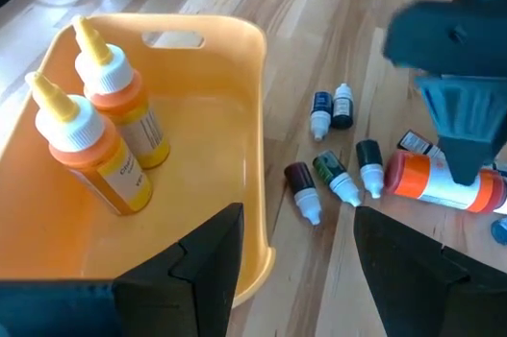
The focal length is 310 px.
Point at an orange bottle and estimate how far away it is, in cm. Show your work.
Location: (88, 146)
Edges: (64, 164), (105, 118)
Size in the image = √((105 − 64)² + (164 − 118)²) = 62 px
Physical size ≈ 3.2 cm
Depth = focal length × physical size ÷ size in the image = 310 × 3.2 ÷ 62 = 16.0 cm
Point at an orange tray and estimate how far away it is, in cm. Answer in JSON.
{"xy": [47, 234], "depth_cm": 18.8}
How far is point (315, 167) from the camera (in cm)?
25.5
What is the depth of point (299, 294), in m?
0.21
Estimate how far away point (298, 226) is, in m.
0.23
